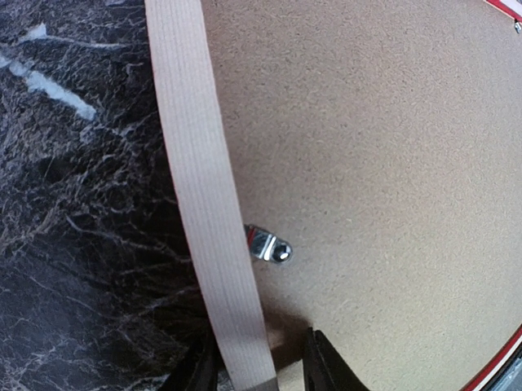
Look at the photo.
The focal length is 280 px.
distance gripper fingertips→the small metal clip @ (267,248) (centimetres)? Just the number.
3.8
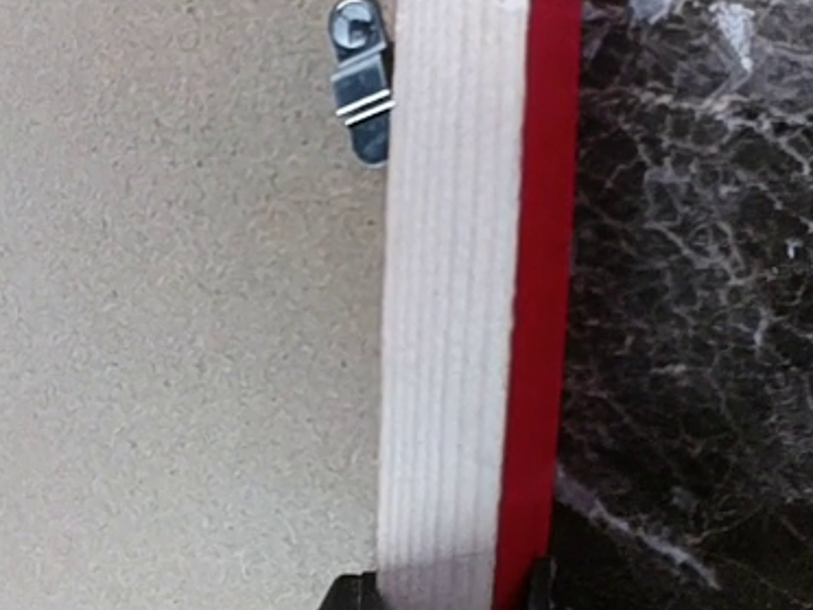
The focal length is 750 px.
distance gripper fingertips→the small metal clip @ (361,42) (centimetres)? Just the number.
7.8
